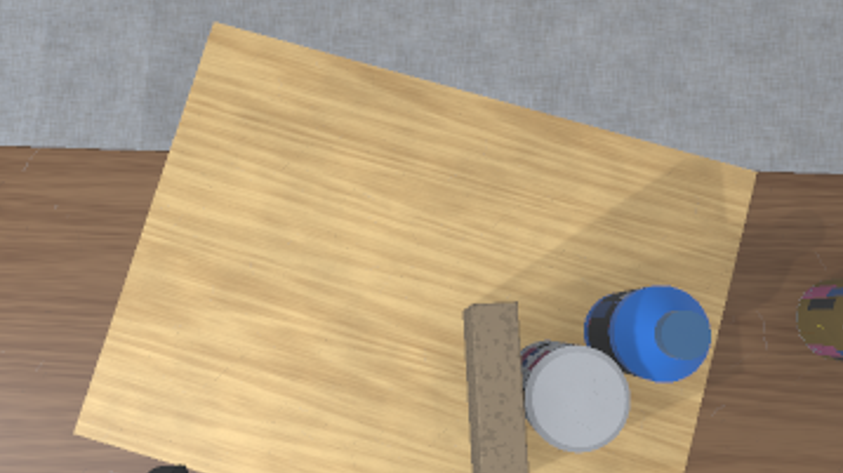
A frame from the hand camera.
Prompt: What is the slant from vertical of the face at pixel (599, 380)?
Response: 90°

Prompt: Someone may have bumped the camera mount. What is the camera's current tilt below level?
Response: 82°

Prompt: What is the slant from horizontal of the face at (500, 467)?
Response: 0°

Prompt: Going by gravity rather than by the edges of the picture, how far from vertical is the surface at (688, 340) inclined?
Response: 90°

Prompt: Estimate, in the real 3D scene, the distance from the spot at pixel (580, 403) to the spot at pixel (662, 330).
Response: 67 mm

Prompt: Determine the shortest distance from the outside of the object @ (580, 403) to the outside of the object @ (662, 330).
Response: 9 mm

